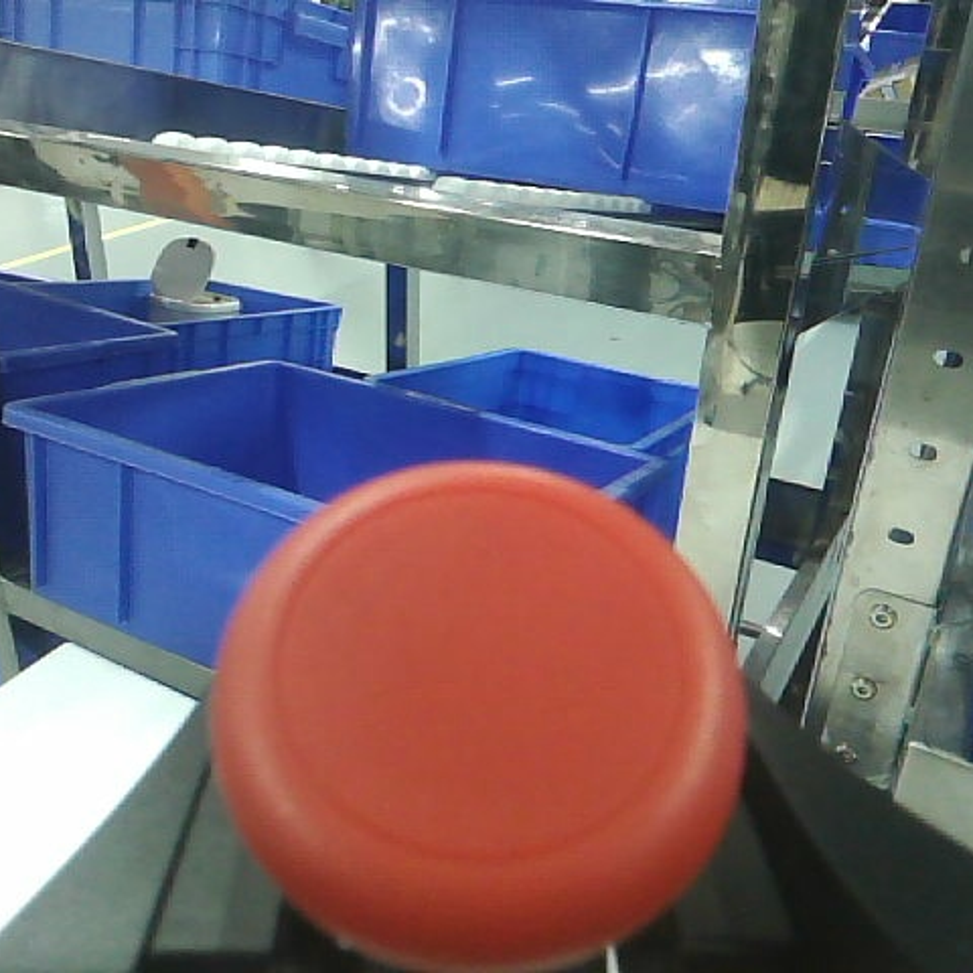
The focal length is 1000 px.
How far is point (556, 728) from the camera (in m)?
0.077
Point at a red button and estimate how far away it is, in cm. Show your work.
Location: (475, 712)
Opposite edges: (211, 717), (746, 717)
Span in pixels = 746 - 211 = 535 px
Physical span ≈ 4.0 cm
Distance = focal length × physical span / span in pixels = 1000 × 4.0 / 535 = 7.5 cm
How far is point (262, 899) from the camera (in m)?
0.076
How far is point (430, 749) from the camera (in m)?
0.074
